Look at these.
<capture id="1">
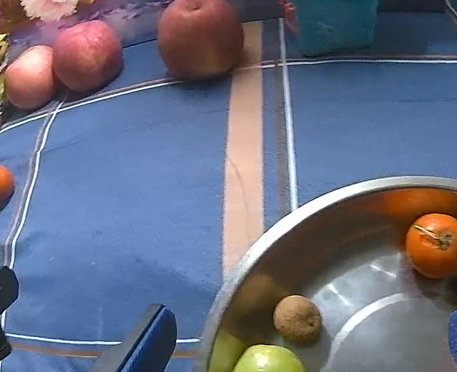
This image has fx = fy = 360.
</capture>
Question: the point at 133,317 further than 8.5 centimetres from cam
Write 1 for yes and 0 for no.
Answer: 1

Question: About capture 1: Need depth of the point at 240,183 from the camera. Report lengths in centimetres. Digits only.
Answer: 24.2

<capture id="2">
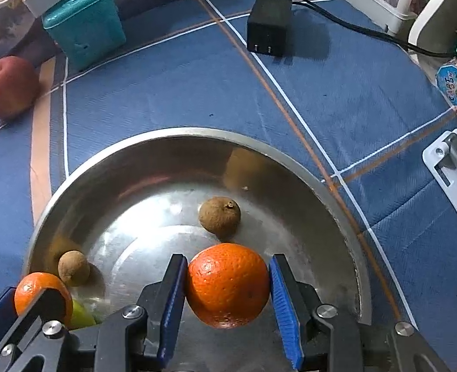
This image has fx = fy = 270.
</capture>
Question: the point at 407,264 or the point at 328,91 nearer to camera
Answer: point at 407,264

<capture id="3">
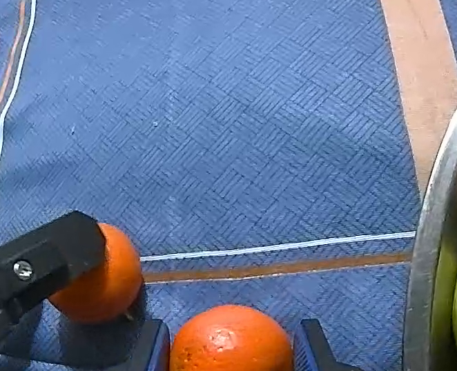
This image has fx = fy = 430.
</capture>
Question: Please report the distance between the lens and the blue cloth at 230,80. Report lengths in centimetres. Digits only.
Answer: 16.7

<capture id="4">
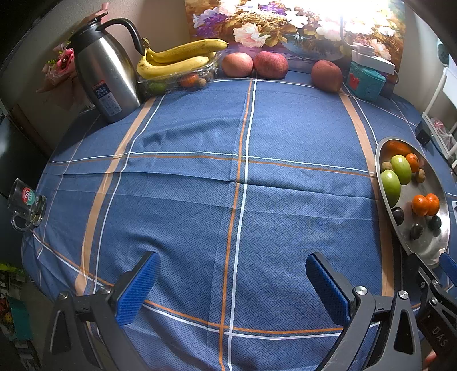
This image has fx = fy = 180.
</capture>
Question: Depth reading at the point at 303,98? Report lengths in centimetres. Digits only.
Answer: 28.0

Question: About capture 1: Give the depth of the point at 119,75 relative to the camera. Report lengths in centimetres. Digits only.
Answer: 35.2

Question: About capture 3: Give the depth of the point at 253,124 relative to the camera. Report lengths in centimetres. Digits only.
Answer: 15.8

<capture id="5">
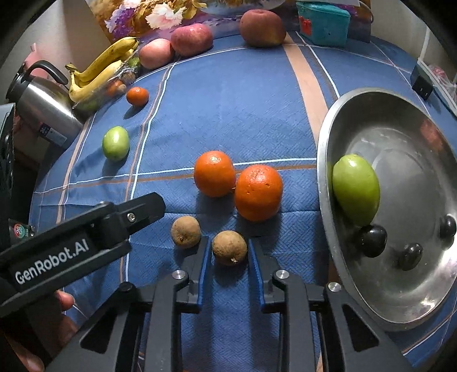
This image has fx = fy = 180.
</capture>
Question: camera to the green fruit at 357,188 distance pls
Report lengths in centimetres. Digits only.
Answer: 9.3

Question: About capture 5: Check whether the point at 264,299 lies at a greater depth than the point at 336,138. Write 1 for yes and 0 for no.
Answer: 0

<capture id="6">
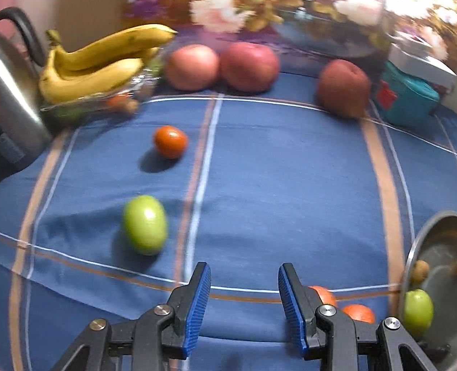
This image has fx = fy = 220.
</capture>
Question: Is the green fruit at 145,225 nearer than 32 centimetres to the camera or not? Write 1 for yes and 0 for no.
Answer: 1

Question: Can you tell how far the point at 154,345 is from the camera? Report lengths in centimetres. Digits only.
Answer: 5.3

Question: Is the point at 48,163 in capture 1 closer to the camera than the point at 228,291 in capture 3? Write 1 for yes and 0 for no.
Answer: 0

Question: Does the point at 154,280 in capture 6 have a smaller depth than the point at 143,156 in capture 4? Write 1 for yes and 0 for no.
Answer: 1

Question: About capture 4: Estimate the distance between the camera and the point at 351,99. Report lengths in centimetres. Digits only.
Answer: 27.9

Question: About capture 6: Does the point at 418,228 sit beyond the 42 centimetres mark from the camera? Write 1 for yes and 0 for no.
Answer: 0

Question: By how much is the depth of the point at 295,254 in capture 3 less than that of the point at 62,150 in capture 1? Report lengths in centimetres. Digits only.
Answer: 17.0

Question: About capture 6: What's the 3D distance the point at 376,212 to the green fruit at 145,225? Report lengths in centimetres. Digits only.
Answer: 22.3

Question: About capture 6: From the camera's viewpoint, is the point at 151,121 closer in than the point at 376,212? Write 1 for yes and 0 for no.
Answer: 0

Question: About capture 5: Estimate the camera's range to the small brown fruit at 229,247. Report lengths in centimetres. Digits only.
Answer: 11.7

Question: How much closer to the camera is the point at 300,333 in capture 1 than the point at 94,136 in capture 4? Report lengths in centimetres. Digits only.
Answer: 14.3

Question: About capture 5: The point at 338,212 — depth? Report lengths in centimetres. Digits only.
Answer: 11.0

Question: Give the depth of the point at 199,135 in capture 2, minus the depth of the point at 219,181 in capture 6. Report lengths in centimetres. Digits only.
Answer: -4.2

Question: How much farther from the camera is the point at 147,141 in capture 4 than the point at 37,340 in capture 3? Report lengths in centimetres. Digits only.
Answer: 10.8

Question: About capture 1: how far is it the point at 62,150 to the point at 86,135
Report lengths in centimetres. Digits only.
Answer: 2.7

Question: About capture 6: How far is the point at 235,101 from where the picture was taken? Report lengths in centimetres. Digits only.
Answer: 27.3

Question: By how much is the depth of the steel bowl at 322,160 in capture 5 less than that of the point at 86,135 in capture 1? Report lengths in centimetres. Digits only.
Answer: 20.6

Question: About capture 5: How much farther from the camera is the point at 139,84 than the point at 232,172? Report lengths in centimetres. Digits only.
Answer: 12.4

